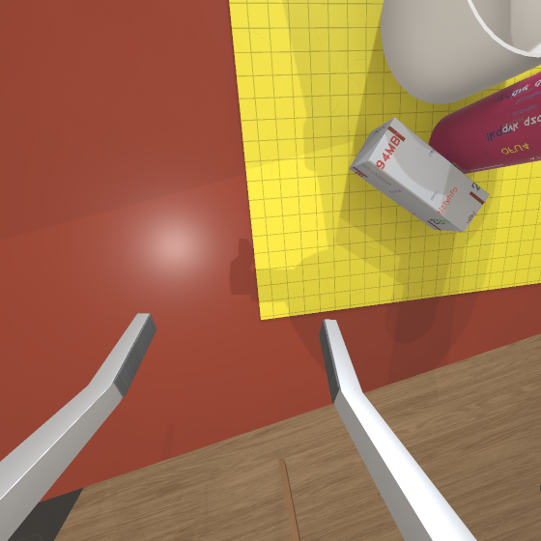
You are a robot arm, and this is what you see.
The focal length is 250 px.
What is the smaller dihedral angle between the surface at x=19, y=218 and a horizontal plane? 0°
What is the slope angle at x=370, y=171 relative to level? 90°
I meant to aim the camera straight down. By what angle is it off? 15°
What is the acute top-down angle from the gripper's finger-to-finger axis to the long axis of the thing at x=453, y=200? 28°
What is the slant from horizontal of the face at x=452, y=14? 89°
